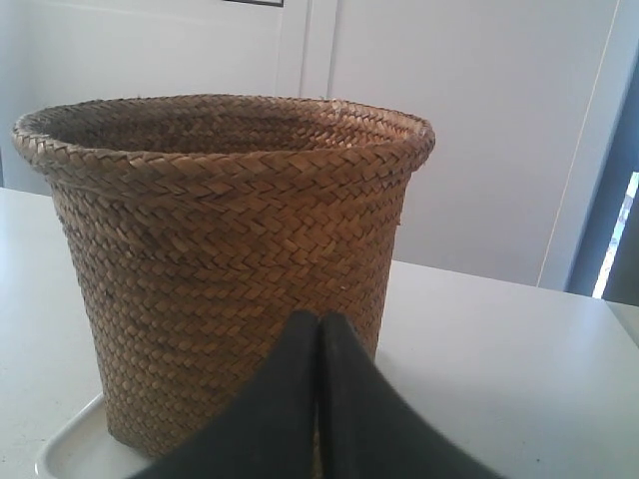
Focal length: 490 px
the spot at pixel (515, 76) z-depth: 94.9cm
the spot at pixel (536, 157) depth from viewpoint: 98.6cm
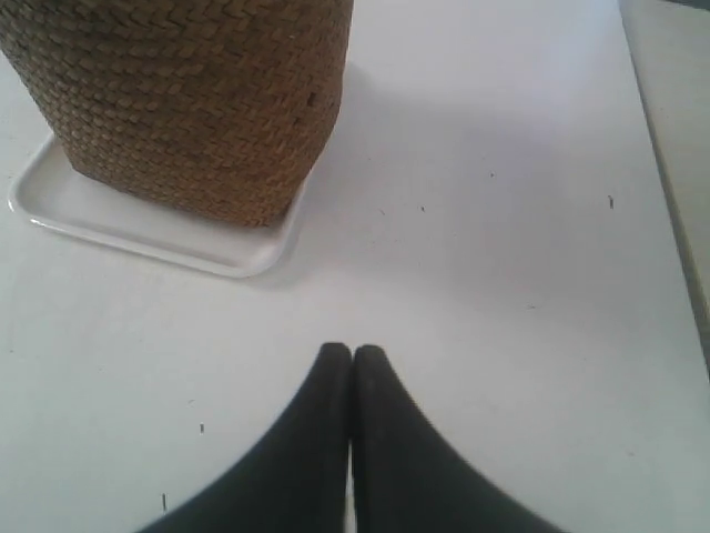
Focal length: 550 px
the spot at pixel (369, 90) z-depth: 51.7cm
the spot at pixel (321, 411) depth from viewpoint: 9.0cm
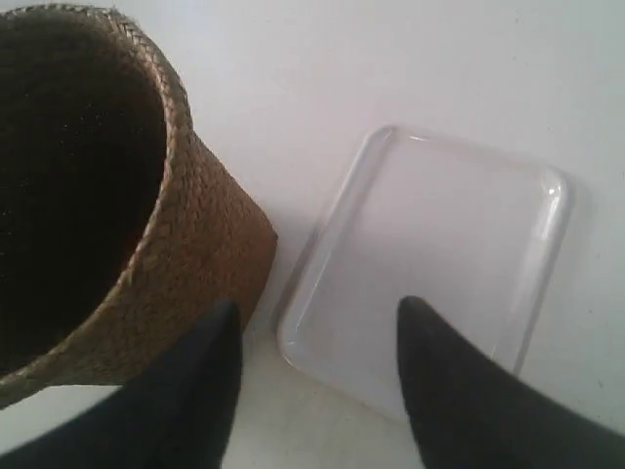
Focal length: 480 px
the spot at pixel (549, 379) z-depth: 38.6cm
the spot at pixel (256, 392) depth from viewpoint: 43.0cm
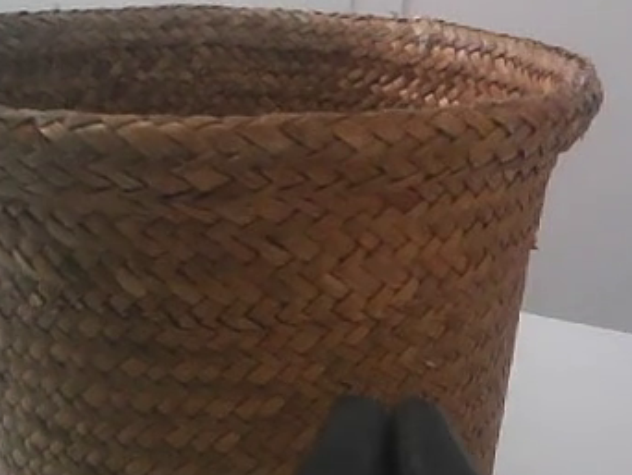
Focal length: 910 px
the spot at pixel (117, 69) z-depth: 44.2cm
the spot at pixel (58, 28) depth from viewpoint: 41.7cm
